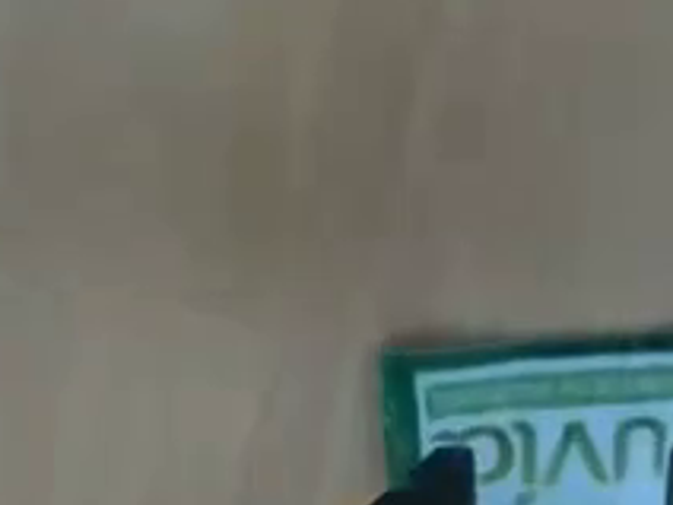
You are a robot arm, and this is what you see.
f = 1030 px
Let me know whether the spot at (258, 52) is farther from the camera than 17 cm. Write 1 for yes and 0 for no. -> 0
How far is the spot at (71, 227) from me, looking through this camera? Give it in centimeters. -> 12.1 cm.
The spot at (71, 227) is how far from the spot at (258, 52)? Give it in centimeters. -> 3.0 cm.
please estimate depth for the spot at (655, 119)
Give it in centimeters. -> 12.0 cm.
Please estimate how far the spot at (655, 119) lies from the spot at (569, 465). Give it in centimeters. -> 4.4 cm.
What distance is there between the spot at (639, 96) and the spot at (649, 147)? Give it in centimeters. -> 0.6 cm.
